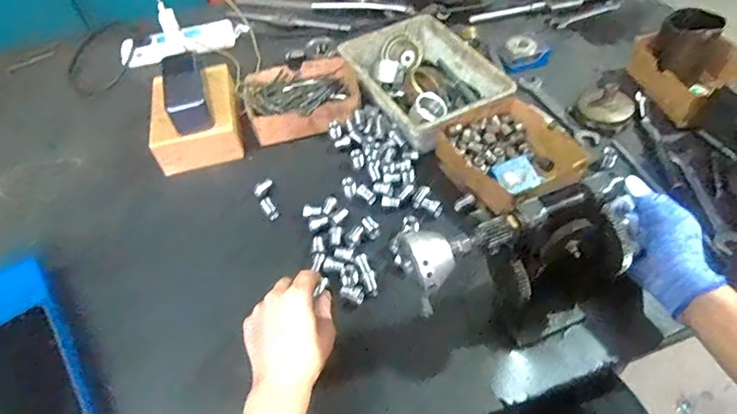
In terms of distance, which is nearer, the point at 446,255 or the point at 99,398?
the point at 446,255

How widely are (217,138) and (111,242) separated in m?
0.196

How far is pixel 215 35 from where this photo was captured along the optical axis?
0.916 meters

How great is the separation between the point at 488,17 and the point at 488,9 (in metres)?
0.021

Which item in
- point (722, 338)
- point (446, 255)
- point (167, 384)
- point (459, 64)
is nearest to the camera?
point (446, 255)

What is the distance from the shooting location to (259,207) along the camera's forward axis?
0.635 meters

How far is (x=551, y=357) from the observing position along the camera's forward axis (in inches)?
18.96

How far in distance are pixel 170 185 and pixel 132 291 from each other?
17.9 cm

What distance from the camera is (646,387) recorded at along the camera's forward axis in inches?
42.07

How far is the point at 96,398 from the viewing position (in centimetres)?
46.3

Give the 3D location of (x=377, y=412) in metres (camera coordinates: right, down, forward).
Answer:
(0.008, 0.197, 0.451)

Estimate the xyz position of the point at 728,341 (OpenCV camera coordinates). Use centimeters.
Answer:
(32.2, 12.1, 42.2)

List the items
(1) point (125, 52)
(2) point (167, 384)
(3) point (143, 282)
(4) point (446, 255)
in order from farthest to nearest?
(1) point (125, 52)
(3) point (143, 282)
(2) point (167, 384)
(4) point (446, 255)

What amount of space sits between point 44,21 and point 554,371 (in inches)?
90.85

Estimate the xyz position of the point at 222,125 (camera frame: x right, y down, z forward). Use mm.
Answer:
(-207, -116, 670)

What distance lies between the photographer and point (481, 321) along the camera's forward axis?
504mm

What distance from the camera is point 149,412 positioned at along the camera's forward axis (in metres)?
0.466

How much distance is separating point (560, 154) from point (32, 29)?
217.0 centimetres

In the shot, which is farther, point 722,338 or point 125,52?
point 125,52

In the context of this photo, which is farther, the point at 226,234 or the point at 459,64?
the point at 459,64

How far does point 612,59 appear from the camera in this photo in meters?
0.816

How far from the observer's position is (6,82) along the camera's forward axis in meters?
0.883

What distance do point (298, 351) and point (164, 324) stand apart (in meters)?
0.216
